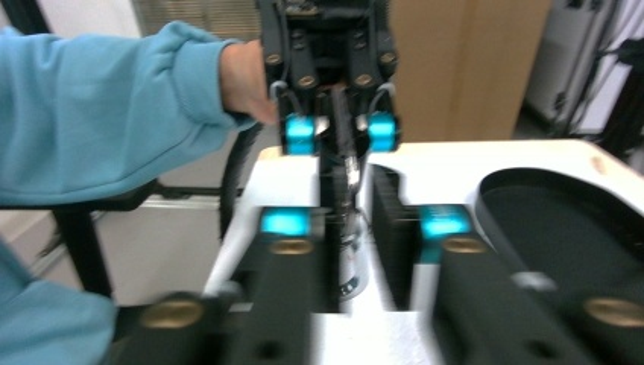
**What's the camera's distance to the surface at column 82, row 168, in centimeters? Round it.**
30 centimeters.

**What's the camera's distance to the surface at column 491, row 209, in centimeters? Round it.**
40 centimeters.

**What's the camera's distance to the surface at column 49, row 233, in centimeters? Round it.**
130 centimeters.

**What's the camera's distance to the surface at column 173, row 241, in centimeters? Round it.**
139 centimeters.

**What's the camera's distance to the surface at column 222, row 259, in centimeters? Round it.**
35 centimeters.

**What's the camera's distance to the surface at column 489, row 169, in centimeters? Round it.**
49 centimeters.

